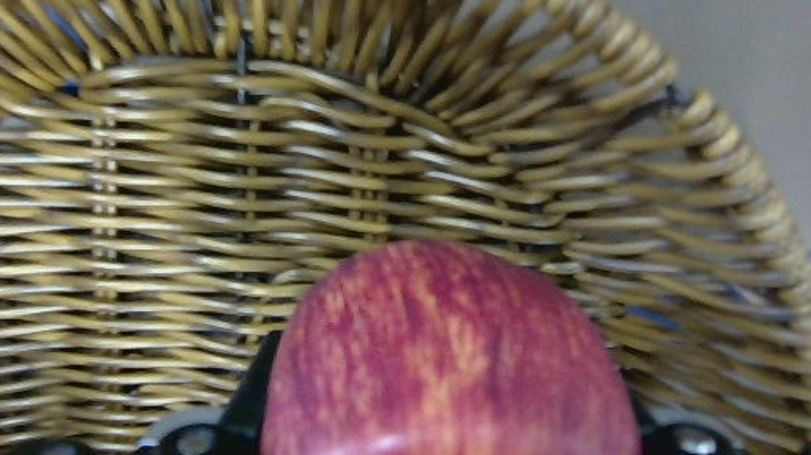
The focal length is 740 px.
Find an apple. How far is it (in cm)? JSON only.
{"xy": [440, 381], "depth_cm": 10.1}
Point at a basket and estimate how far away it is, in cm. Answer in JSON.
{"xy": [146, 94], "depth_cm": 16.6}
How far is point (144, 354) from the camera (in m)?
0.191
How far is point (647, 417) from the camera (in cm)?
11.1
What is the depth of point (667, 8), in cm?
16.2
